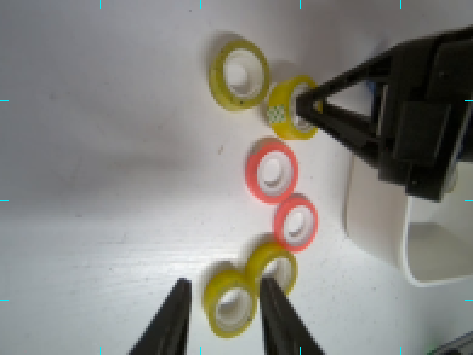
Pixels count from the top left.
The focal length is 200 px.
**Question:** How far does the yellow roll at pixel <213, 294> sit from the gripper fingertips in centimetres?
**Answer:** 8.2

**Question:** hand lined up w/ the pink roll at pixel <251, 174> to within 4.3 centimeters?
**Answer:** yep

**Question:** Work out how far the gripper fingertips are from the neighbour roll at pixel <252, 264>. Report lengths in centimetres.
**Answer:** 9.3

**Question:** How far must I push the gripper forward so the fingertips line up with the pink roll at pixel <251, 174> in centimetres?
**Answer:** 9.4

